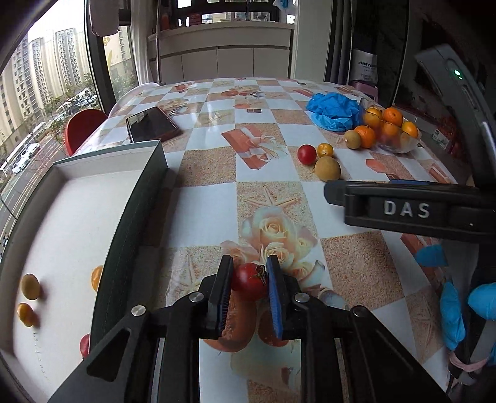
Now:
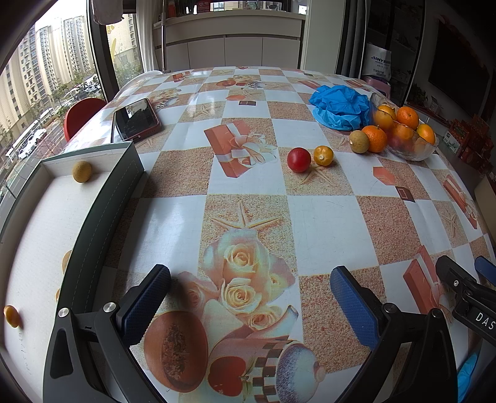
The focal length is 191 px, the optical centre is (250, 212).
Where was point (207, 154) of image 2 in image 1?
[229, 152]
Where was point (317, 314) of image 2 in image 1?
[339, 266]
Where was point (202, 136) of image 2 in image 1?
[221, 138]
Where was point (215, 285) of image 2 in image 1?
[256, 249]
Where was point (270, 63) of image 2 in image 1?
[261, 73]
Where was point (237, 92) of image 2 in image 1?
[242, 101]
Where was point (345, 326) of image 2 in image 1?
[363, 275]
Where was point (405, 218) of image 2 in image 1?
hidden
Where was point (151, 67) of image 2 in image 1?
[146, 80]
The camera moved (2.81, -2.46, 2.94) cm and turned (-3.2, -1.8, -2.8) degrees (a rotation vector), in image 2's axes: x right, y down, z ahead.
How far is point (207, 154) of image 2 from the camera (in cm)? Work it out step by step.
In image 1: (229, 152)
Lens distortion: small
Corrected for the turn = (229, 152) rotated by (3.2, 1.8, 2.8) degrees = (238, 139)
Parallax in x = 238 − 207 = 31 px
Pixels from centre = 238 − 250 = -12 px
Depth = (focal length × move right − pixels from centre × move ahead) ÷ parallax = (191 × 2.81 − (-12) × 2.94) ÷ 31 = (536.71 − (-35.28)) ÷ 31 = 571.99 ÷ 31 = 18.5 cm
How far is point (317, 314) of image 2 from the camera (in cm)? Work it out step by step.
In image 1: (339, 266)
Lens distortion: too large to triangulate
Estimated depth ≈ 9.8 cm
